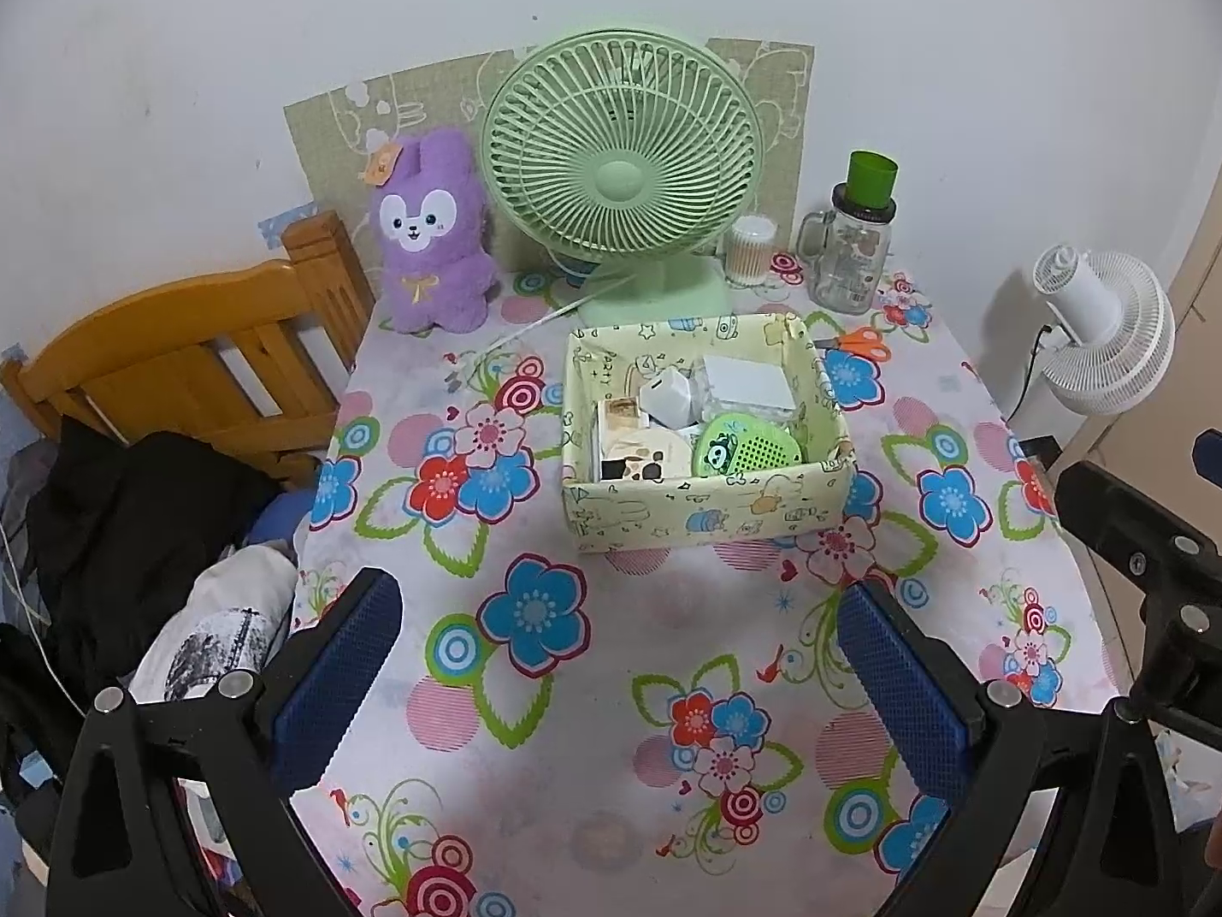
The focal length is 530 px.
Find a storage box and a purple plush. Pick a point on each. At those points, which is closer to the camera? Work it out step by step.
Storage box: at (608, 360), depth ≈ 44.1 cm
Purple plush: at (427, 213), depth ≈ 49.3 cm
Compare the depths: 44.1 < 49.3
Closer: storage box
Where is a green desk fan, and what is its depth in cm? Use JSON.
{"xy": [622, 144], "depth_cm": 33.2}
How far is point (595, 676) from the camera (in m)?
0.34
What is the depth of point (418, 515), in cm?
43.1
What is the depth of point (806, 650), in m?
0.34
